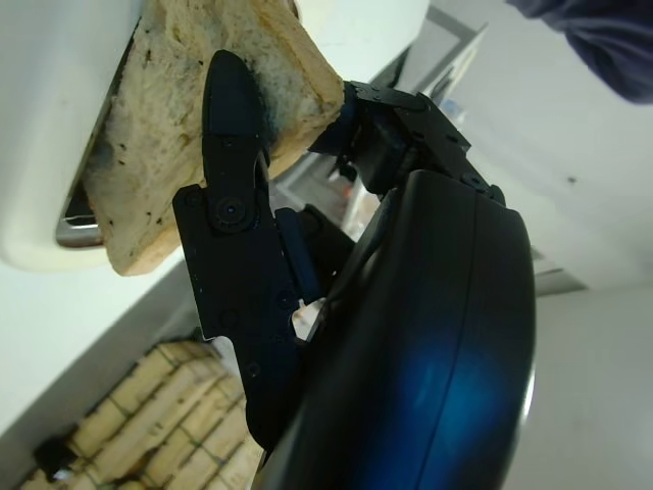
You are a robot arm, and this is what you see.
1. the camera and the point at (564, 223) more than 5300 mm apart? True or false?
False.
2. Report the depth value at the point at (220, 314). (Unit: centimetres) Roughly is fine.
7 cm.
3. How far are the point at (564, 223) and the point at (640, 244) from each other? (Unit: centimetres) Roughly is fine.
57 cm.
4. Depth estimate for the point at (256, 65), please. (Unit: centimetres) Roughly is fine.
9 cm.
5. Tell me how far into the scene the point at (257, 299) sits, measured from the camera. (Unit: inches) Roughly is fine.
3 in.
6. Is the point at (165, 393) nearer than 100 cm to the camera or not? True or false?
False.
